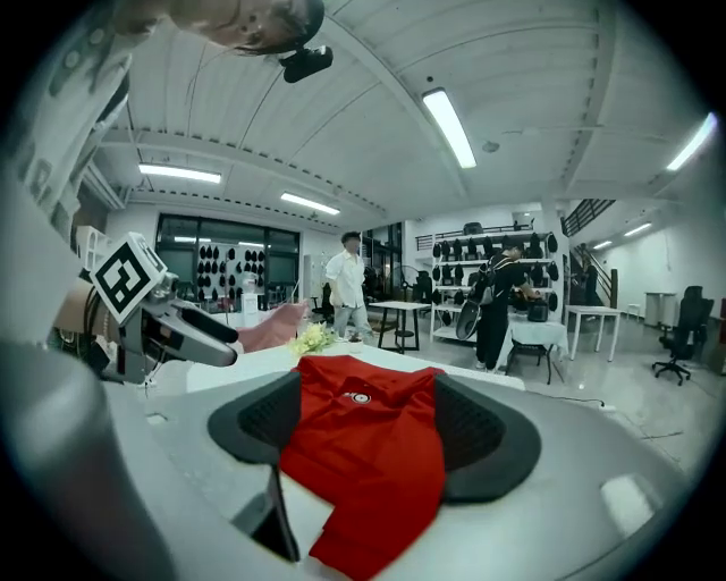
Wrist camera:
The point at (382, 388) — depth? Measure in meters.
Approximately 0.347 m.
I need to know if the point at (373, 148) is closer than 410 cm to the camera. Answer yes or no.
Yes.
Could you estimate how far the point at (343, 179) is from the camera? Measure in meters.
Approximately 2.704 m.
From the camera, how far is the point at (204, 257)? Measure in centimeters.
Approximately 300.9 cm.
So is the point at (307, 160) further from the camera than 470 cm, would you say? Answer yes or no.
No.
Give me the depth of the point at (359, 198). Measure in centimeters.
Approximately 332.8 cm.
